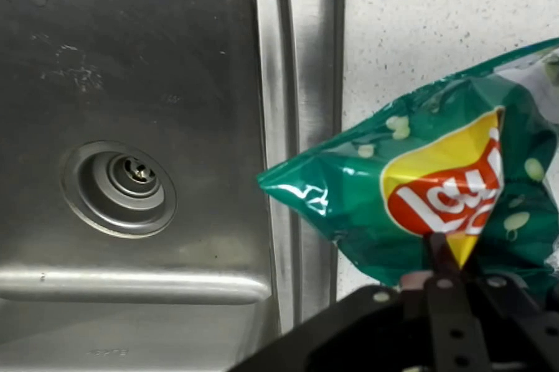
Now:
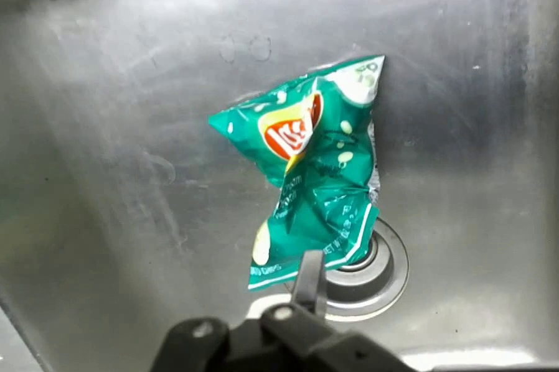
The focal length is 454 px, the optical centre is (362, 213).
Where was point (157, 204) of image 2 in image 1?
out of view
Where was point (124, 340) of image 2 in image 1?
out of view
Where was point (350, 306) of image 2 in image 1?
[127, 226]
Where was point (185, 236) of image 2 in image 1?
out of view
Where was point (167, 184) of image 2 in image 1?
out of view
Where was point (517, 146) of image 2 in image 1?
[256, 120]
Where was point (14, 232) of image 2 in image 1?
out of view
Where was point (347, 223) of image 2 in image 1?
moved
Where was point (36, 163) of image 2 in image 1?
out of view
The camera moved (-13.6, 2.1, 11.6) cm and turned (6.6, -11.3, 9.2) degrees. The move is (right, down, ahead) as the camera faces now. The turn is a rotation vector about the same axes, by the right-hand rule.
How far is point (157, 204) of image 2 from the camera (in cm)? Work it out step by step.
In image 1: out of view, so can't triangulate
Estimated depth ≈ 37.2 cm
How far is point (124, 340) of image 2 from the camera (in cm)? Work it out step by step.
In image 1: out of view, so can't triangulate
Estimated depth ≈ 36.9 cm
